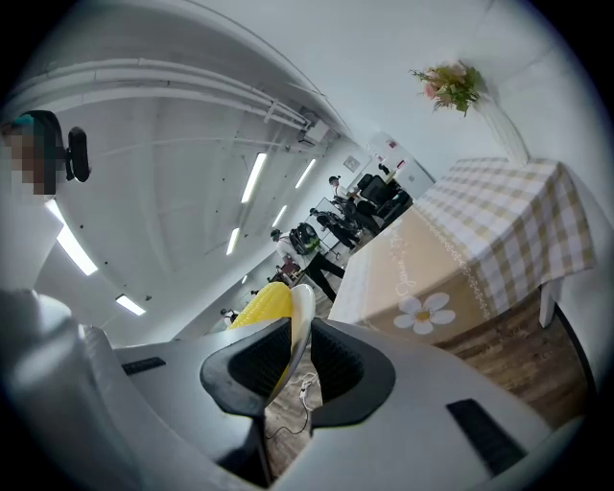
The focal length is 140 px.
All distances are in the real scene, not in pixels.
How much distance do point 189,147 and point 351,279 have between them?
303.7 centimetres

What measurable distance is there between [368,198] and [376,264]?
2312 mm

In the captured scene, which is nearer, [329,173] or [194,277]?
[194,277]

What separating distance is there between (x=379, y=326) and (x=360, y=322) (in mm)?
62

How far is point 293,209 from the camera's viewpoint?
5.514 m

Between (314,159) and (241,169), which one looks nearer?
(241,169)

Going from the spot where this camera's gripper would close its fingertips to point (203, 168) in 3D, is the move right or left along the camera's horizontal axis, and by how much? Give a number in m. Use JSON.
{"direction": "left", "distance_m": 1.987}

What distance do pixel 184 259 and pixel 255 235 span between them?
8.868 ft

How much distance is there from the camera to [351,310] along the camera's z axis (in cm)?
49.2

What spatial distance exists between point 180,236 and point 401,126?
441.4cm

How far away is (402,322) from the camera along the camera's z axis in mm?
341

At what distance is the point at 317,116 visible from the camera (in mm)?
2952

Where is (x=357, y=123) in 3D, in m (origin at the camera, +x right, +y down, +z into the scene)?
(0.756, -1.746, 1.657)

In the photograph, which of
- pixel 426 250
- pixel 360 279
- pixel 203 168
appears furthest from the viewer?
pixel 203 168

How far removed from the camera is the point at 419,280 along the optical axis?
1.034 feet

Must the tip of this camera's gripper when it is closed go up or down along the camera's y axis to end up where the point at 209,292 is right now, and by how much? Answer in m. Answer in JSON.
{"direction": "down", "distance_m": 1.509}

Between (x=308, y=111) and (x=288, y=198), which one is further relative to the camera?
(x=288, y=198)

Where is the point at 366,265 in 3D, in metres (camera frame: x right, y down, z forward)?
(0.303, 0.105, 0.682)

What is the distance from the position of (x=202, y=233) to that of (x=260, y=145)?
2.814 metres

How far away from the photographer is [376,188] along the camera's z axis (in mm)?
2426

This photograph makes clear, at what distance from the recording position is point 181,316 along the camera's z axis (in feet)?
10.964

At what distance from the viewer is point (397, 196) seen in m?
2.113

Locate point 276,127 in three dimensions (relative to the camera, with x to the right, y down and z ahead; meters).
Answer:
(-0.660, -2.750, 2.815)

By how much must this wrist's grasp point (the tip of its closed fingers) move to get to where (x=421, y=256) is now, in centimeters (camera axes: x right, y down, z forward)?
(36.2, -1.5, 26.3)

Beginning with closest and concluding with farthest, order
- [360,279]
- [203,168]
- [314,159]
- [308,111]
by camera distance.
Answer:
[360,279] → [203,168] → [308,111] → [314,159]

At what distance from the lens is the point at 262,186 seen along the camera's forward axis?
13.781 feet

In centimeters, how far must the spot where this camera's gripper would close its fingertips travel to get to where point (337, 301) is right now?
60.7
